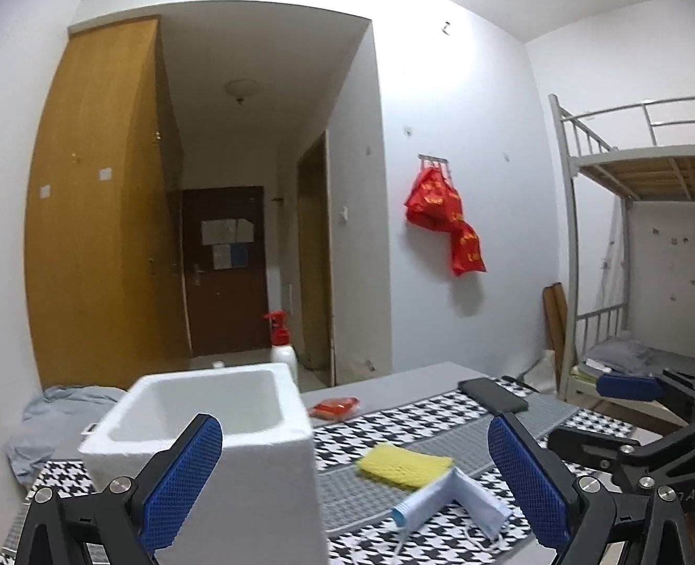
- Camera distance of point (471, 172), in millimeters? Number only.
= 1784
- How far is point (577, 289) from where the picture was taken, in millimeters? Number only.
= 1240
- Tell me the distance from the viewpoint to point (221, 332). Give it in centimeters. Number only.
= 375.2
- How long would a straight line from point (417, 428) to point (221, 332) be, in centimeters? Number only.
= 369.9
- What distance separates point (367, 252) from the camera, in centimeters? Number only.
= 179.4
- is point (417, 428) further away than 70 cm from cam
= No
